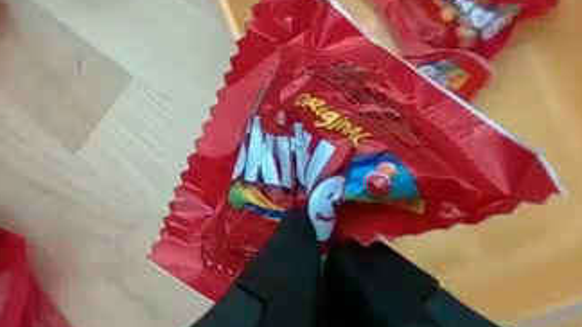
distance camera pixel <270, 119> Maybe 0.110 metres.
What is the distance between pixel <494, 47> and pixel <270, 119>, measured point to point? They're about 0.170 metres apart.
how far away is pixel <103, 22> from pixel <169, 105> approx 0.058 metres
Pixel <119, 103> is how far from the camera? Approximately 0.279 metres.
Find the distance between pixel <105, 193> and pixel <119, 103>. Roughly 0.044 metres in a straight line.
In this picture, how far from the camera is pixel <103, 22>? Around 0.286 metres.
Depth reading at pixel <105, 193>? I'd say 0.273 metres.
